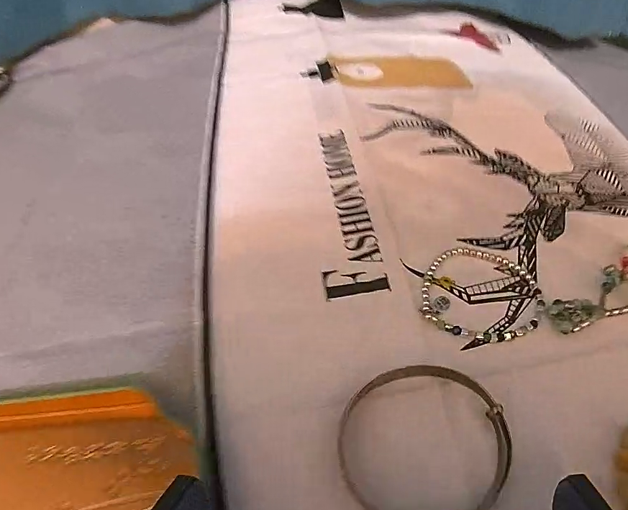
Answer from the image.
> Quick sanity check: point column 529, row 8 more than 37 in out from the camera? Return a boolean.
False
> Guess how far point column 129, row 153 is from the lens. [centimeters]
About 27.5 cm from the camera.
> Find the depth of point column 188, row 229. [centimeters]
That's 22.3 cm.
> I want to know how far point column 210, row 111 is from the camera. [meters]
I'd say 0.300 m.
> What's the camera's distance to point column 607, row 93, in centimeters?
About 35.2 cm.
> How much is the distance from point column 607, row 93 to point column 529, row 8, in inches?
Approximately 4.9 in.
